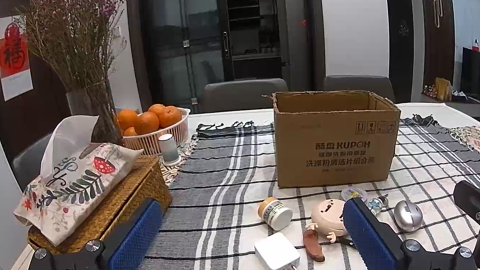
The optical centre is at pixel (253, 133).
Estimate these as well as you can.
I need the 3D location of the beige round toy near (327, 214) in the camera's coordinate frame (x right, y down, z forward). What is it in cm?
(10.7, 11.1, 28.9)
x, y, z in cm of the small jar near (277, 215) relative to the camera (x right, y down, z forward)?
(3.6, 11.2, 29.9)
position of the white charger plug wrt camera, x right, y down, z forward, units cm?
(3.0, 14.8, 25.3)
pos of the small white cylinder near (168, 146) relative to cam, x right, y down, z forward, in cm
(-20.4, 2.3, 51.0)
